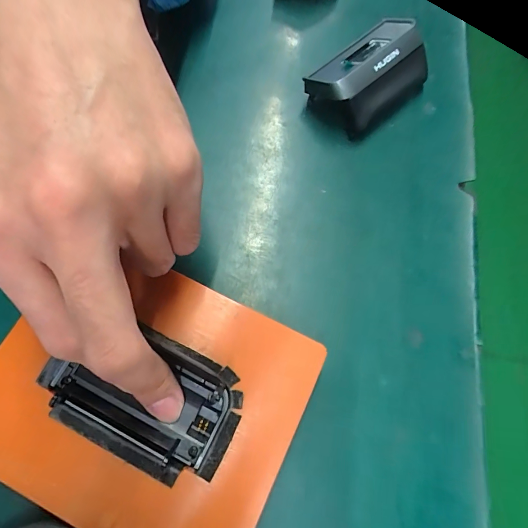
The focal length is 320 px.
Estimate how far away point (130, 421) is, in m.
0.136
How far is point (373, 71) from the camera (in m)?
0.181
